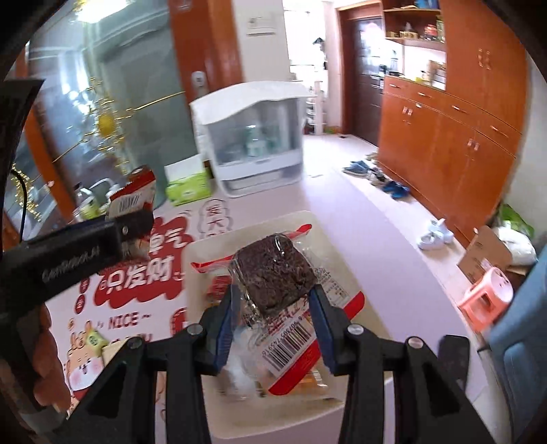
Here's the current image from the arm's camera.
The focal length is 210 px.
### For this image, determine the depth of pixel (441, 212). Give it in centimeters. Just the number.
133.3

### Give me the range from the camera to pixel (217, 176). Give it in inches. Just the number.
20.4

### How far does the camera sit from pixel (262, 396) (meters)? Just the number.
0.193

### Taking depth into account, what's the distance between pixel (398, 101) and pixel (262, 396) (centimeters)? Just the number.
211.4

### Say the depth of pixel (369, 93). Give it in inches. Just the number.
84.1

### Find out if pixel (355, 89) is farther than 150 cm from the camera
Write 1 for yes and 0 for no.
1

